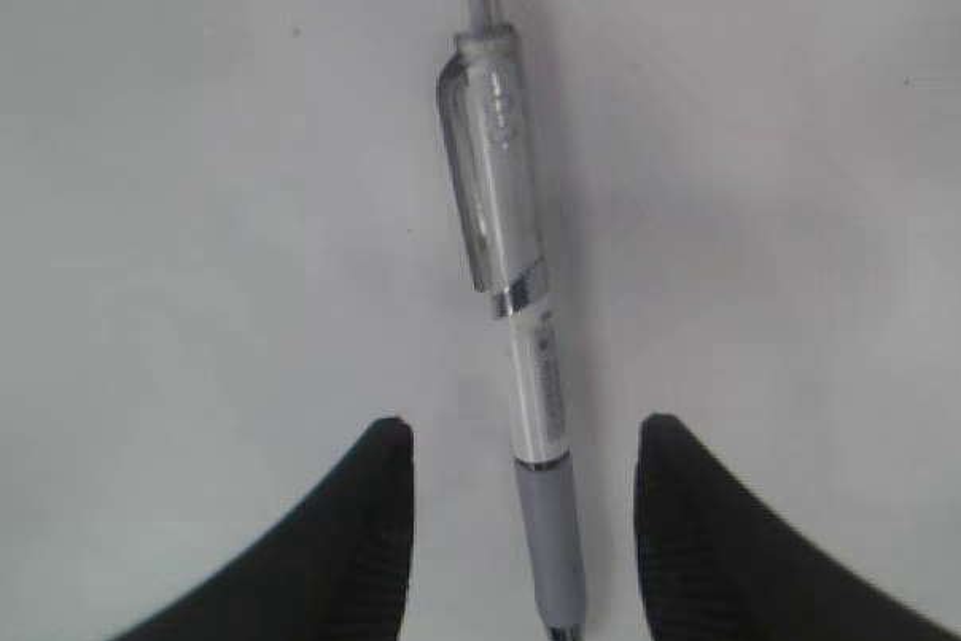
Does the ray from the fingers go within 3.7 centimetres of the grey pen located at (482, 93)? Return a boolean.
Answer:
False
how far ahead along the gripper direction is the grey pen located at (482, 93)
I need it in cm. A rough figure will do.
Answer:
Estimated 4 centimetres.
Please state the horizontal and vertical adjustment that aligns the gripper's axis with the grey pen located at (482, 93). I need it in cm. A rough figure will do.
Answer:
The gripper should go 1 centimetre left and 5 centimetres up.
